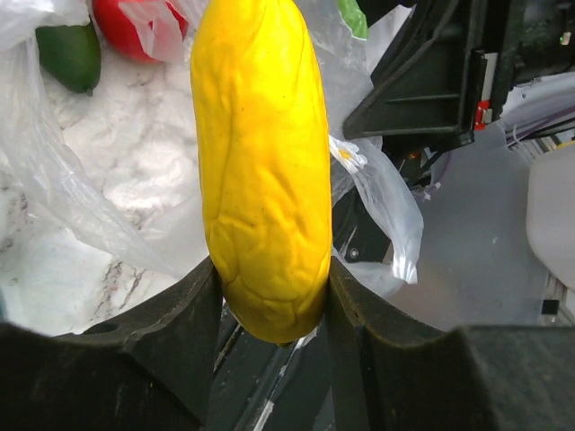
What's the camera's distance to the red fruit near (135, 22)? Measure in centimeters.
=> It's roughly 28.2 centimeters from the lens.
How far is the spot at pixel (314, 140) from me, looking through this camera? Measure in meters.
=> About 0.109 meters.
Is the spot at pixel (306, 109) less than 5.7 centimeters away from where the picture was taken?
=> no
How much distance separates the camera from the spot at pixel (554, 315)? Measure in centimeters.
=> Estimated at 65.0 centimeters.
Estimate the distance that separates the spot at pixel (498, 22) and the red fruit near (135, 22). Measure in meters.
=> Estimated: 0.265 meters.
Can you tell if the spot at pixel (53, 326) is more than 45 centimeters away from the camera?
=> no
